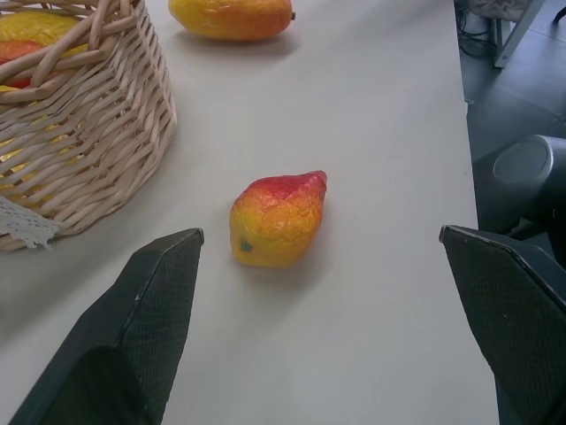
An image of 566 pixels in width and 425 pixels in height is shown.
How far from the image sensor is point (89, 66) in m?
0.165

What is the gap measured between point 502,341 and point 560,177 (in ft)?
1.283

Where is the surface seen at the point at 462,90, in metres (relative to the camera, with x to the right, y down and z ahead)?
(0.159, -0.109, 0.305)

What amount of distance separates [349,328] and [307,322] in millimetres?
23

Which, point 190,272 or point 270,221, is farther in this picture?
point 270,221

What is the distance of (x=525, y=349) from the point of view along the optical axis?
0.220ft

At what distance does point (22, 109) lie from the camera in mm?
158

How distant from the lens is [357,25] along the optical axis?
0.365 m

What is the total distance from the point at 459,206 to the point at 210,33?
0.881 feet

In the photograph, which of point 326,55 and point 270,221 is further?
point 326,55

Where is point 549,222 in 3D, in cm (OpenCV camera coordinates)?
(30.2, 1.0, 38.8)

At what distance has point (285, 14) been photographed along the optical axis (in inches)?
12.11

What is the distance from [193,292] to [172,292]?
0.017 m

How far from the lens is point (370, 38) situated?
1.152 feet

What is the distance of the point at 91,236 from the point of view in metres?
0.230

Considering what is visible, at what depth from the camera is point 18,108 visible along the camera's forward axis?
0.514 ft

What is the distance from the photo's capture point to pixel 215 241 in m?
0.222

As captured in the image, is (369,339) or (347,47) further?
(347,47)

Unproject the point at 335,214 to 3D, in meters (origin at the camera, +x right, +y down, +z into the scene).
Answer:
(0.035, 0.001, 0.230)

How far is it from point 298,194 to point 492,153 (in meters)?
0.378

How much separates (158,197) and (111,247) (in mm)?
46

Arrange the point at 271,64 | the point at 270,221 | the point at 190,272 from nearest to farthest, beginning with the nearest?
the point at 190,272 → the point at 270,221 → the point at 271,64

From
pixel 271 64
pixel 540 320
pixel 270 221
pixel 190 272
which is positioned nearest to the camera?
pixel 540 320
